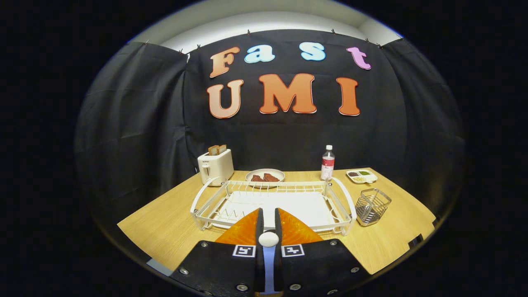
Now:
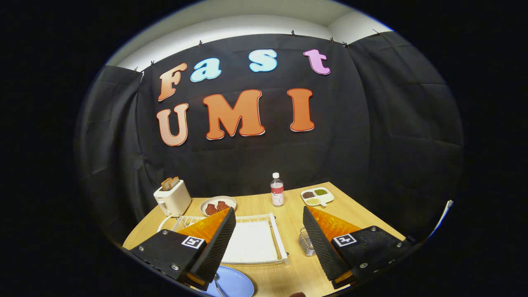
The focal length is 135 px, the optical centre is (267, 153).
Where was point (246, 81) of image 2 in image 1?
[299, 67]
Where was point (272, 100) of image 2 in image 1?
[322, 85]
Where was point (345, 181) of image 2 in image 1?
[382, 170]
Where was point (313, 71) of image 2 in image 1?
[356, 65]
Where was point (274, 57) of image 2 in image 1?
[322, 50]
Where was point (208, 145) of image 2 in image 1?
[258, 119]
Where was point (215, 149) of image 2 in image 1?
[266, 123]
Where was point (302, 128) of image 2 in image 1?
[350, 112]
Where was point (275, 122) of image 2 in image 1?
[325, 104]
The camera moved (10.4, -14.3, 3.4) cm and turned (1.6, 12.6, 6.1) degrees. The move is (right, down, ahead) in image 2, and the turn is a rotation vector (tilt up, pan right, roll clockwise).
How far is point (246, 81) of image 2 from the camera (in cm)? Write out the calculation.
Match in image 1: (299, 67)
Lens distortion: too large to triangulate
Depth ≈ 65.3 cm
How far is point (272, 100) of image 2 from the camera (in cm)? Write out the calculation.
Match in image 1: (322, 85)
Lens distortion: too large to triangulate
Depth ≈ 68.5 cm
